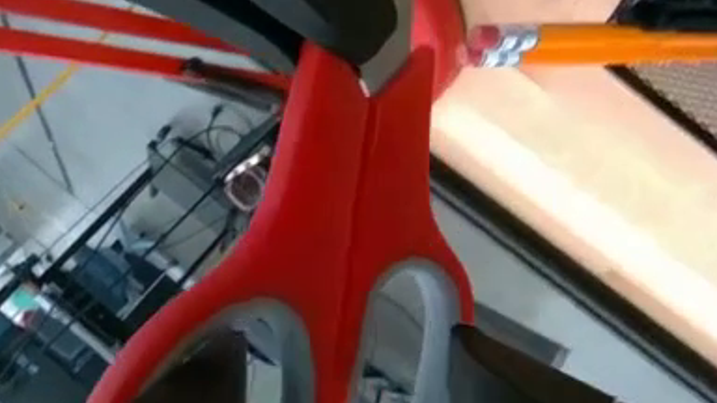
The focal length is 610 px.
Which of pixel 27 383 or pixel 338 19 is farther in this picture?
pixel 27 383

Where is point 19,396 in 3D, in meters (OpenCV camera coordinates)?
(-1.538, 0.883, 2.517)

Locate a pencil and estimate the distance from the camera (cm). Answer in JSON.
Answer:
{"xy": [654, 41], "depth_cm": 19.7}

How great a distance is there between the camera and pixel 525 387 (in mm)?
80

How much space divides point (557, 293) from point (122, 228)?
2989mm

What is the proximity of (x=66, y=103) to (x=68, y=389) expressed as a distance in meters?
1.688

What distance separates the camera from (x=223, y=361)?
0.288 ft

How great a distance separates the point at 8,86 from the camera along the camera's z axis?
3709mm

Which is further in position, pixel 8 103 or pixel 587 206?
pixel 8 103

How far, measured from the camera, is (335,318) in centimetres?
9.8

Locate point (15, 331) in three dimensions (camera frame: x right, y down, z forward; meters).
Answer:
(-1.627, 0.612, 2.654)

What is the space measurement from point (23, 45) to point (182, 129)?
2.612 meters

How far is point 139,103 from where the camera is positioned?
2.811m

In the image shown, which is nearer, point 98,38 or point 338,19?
point 338,19

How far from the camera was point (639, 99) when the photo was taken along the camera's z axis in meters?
0.342

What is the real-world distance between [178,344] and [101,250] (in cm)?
320.4

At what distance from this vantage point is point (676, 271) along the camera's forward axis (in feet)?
1.363

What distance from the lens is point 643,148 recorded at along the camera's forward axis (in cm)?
36.2
